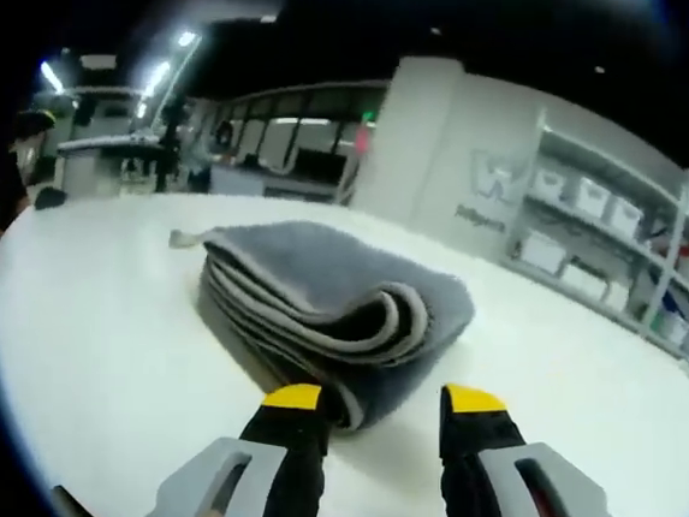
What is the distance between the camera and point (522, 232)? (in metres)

1.79 metres

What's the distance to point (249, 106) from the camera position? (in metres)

4.31 metres

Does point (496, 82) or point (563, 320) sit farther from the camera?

point (496, 82)

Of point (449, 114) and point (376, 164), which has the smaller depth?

point (449, 114)

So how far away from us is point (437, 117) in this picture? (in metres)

2.35 metres

